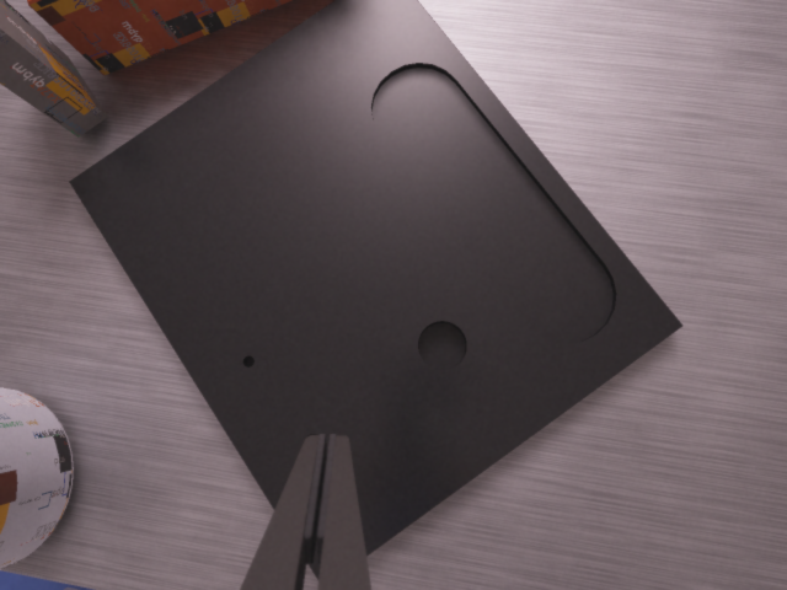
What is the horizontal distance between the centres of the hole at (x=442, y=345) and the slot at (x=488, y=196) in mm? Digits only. 65
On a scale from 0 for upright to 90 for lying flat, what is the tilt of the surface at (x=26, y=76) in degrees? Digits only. 0
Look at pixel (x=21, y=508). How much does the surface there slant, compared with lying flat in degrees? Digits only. 90
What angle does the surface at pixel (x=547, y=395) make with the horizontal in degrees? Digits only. 0
